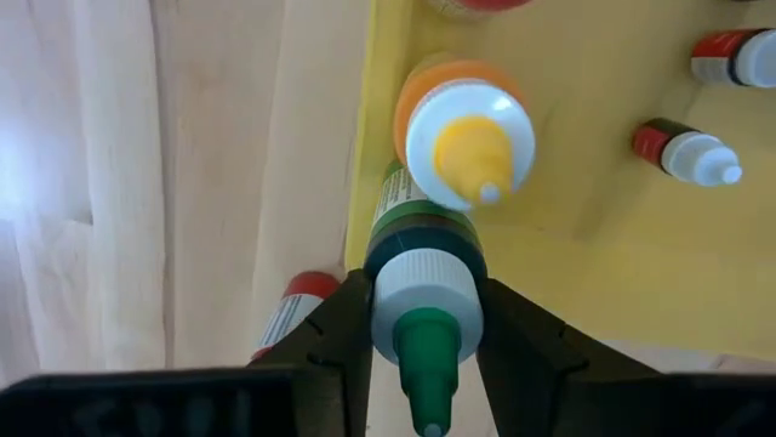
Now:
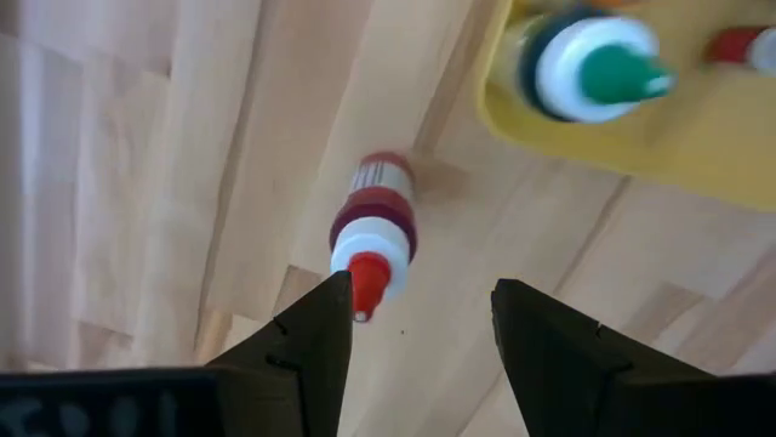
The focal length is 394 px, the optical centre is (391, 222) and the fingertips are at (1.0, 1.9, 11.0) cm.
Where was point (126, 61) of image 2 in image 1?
[50, 214]
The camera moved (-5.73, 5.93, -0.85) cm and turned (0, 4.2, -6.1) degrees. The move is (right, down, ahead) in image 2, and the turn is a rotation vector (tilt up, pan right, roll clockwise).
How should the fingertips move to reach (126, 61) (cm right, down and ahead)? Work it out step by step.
In image 1: (50, 214)
Lens distortion: small
With the camera's turn undone = (50, 214) rotated by (0, -4.2, 6.1) degrees = (-1, 173)
Shift in x = -1 - 126 = -127 px
Pixels from centre = -1 - 391 = -392 px
Depth = (focal length * move right - pixels from centre * move ahead) / shift = (394 * (-5.73) - (-392) * (-0.85)) / (-127) = (-2257.62 - 333.2) / (-127) = -2590.82 / (-127) = 20.4 cm
Right of the camera ≈ -13.9 cm
Down from the camera ≈ -8.5 cm
From the fingertips = (right, down, depth) - fingertips = (-13.9, -8.5, 20.4) - (1.0, 1.9, 11.0) = (-14.9, -10.4, 9.4) cm
Between the fingers? no
